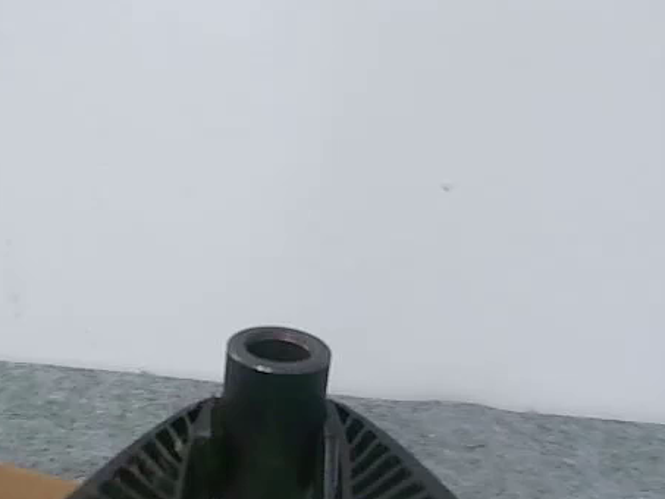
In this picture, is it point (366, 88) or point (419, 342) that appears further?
point (419, 342)

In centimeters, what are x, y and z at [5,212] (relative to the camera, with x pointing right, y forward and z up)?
(-17.4, 34.9, 2.0)

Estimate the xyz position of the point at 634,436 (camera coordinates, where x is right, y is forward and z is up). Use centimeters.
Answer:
(16.9, 37.3, -10.5)

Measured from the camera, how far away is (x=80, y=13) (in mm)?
319

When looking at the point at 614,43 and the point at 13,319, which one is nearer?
the point at 614,43

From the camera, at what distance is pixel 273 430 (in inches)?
4.34

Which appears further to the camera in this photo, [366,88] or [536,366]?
[536,366]

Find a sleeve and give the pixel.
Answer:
(270, 429)

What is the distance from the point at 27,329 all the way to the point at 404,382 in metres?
0.22

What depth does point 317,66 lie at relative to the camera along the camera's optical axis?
0.32m

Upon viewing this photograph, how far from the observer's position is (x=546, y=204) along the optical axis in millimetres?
343

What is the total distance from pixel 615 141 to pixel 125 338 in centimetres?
27.9

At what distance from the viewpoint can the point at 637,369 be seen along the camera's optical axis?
37.6 centimetres

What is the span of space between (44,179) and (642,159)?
30.2cm

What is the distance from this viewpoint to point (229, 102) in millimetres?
329

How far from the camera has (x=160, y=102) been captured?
33.1cm

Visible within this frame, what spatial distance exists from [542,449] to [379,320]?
0.360ft

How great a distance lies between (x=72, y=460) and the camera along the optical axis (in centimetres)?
30.6
